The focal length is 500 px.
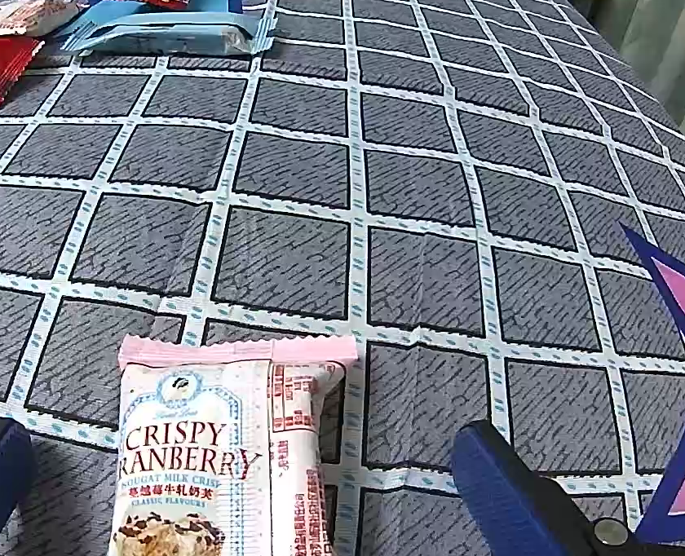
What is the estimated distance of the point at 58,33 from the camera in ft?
0.684

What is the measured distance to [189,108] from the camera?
177 millimetres

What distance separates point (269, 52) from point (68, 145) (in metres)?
0.101

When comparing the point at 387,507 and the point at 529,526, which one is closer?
the point at 529,526

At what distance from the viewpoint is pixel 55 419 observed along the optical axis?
0.101 meters

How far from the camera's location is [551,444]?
4.74 inches

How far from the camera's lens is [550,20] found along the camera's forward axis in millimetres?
305

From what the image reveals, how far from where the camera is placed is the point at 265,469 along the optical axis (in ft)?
0.284

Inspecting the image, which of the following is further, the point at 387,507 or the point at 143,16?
the point at 143,16

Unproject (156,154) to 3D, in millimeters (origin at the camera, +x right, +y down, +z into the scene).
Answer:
(-62, -42, 158)

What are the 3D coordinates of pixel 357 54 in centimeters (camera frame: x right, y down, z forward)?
(1.0, -10.3, 21.8)

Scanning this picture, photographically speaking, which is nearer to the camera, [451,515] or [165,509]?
[165,509]

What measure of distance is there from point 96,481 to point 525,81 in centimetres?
24.8

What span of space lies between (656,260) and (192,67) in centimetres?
20.6

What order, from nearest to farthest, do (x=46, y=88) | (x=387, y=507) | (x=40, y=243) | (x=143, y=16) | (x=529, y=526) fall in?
(x=529, y=526) < (x=387, y=507) < (x=40, y=243) < (x=46, y=88) < (x=143, y=16)

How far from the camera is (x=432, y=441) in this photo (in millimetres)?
117

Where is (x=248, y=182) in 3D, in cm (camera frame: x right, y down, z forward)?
(-2.9, -3.1, 15.6)

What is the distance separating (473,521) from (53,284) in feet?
0.411

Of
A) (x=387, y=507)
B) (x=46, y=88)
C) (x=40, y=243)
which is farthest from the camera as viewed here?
(x=46, y=88)

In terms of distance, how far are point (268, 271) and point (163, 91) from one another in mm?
99

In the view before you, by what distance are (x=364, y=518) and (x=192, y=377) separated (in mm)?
49

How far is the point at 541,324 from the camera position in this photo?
0.143 m

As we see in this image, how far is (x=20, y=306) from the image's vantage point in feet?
0.382
